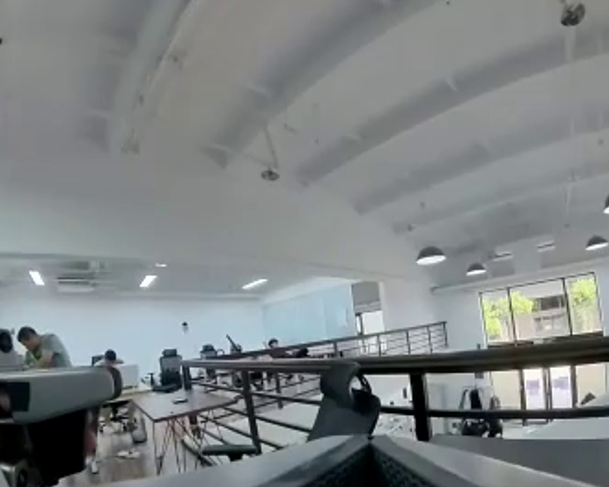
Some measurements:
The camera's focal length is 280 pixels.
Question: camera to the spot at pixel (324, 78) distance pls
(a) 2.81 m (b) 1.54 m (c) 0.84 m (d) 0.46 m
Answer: (a) 2.81 m

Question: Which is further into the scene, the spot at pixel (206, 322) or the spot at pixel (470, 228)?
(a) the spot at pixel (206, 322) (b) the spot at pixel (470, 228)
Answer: (a) the spot at pixel (206, 322)

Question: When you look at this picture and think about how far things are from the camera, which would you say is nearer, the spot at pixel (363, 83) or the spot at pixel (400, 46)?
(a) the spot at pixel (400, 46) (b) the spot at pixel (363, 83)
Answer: (a) the spot at pixel (400, 46)

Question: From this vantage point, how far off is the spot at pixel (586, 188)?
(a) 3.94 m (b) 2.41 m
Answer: (a) 3.94 m

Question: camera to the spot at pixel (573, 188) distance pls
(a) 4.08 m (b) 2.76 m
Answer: (a) 4.08 m

